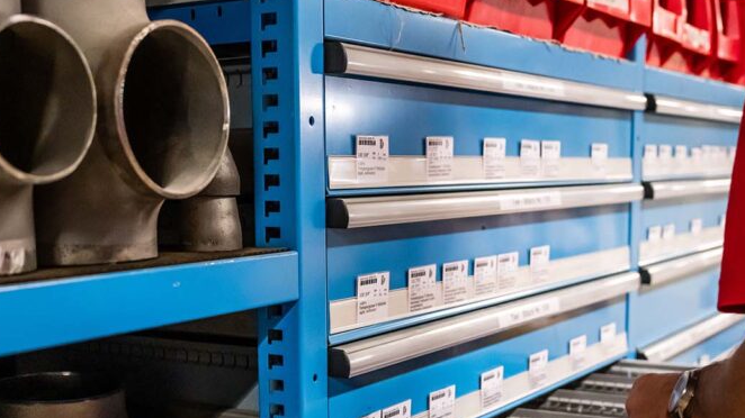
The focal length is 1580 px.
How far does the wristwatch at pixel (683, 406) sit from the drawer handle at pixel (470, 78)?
0.44 m
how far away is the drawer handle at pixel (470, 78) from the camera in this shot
1.79 m
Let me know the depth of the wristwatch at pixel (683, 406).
1.65 m
